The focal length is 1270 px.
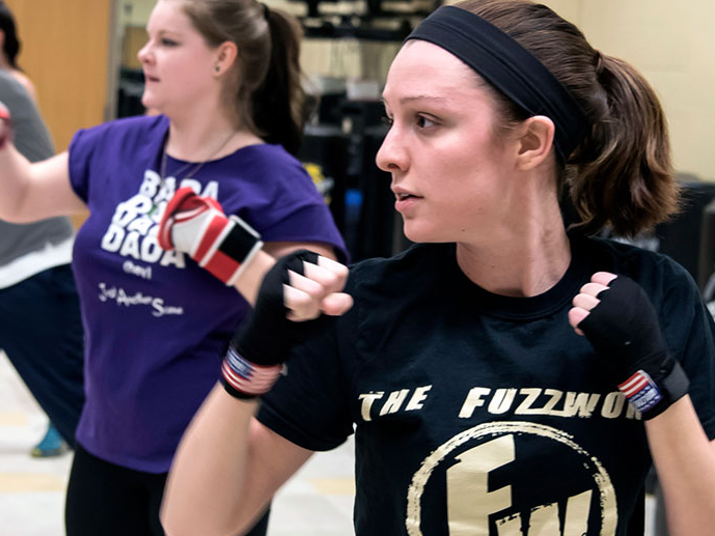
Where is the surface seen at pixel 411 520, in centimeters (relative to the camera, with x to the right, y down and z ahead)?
(5, 24, 121)

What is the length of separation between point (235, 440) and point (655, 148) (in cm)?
51

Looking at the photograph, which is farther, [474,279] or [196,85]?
[196,85]

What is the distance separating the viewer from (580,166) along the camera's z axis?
50.5 inches

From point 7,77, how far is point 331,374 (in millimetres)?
2394

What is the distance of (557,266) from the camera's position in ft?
4.27

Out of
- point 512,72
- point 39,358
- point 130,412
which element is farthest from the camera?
point 39,358

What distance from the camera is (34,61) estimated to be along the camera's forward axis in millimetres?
7957

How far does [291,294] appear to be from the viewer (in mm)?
1102

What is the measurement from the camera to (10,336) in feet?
11.0

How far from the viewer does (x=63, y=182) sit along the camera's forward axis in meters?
2.35

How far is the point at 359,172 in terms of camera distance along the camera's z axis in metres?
7.30

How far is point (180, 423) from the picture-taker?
6.88 ft

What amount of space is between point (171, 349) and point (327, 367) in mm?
928

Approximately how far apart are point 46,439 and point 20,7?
4.07 metres

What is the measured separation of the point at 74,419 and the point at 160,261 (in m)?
1.23

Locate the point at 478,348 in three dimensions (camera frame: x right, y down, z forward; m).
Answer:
(0.12, 0.08, 1.23)

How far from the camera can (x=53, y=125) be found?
8054 mm

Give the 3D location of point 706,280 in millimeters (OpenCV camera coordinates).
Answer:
(996, 35, 3718)

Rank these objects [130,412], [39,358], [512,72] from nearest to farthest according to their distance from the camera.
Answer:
1. [512,72]
2. [130,412]
3. [39,358]

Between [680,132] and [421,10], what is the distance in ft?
10.2

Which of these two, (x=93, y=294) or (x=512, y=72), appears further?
(x=93, y=294)

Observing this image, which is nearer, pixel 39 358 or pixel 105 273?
pixel 105 273
